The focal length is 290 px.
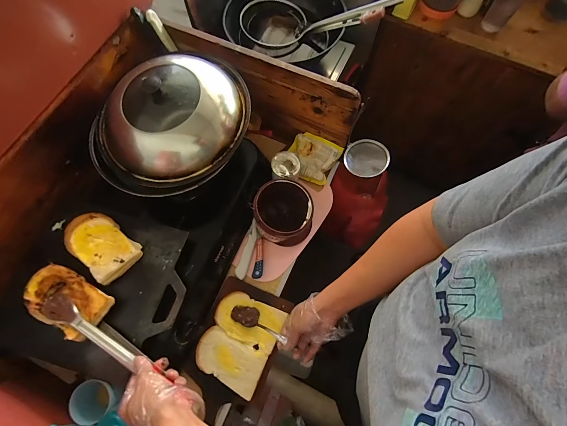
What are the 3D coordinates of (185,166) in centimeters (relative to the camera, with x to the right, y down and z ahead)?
(-20.6, -9.8, 60.1)

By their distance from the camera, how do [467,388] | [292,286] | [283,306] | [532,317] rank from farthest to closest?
[292,286] > [283,306] > [467,388] > [532,317]

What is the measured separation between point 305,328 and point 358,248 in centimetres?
65.6

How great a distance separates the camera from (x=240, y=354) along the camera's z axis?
62.6 cm

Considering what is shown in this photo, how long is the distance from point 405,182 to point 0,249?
1.517 meters

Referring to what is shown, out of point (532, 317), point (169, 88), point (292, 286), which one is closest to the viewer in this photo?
point (532, 317)

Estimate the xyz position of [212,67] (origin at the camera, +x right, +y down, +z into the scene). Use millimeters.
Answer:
(-152, -312, 614)

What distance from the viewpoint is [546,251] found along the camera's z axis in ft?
0.679

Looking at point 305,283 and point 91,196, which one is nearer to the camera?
point 91,196

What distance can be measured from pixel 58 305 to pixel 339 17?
92.5cm

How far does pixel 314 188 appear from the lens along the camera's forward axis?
0.796 metres

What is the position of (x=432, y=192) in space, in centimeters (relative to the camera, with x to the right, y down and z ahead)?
(77.0, -10.5, 147.8)

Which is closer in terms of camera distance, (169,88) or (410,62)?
(169,88)

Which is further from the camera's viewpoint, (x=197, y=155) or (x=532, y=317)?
(x=197, y=155)

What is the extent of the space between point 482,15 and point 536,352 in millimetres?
1138

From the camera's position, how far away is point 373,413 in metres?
0.331

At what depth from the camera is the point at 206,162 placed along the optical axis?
24.38 inches

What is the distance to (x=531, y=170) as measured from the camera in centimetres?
27.2

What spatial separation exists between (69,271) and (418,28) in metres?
1.170

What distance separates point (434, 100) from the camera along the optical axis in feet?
3.583

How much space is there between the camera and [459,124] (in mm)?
1143

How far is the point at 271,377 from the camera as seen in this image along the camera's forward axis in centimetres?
105.5

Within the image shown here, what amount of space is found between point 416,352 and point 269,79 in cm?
60.8
